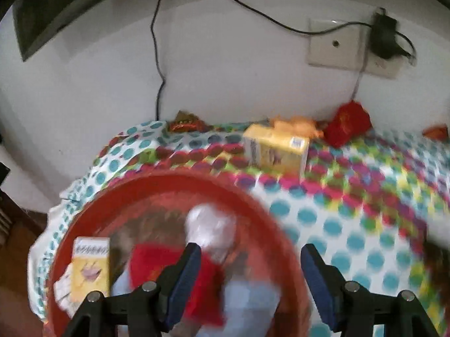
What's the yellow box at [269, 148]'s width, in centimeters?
5 centimeters.
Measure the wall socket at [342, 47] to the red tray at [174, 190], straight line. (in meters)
0.33 meters.
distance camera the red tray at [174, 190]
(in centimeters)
26 centimeters.
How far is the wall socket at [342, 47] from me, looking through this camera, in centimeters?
23 centimeters.
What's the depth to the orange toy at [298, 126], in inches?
11 inches.
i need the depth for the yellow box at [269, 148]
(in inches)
10 inches.
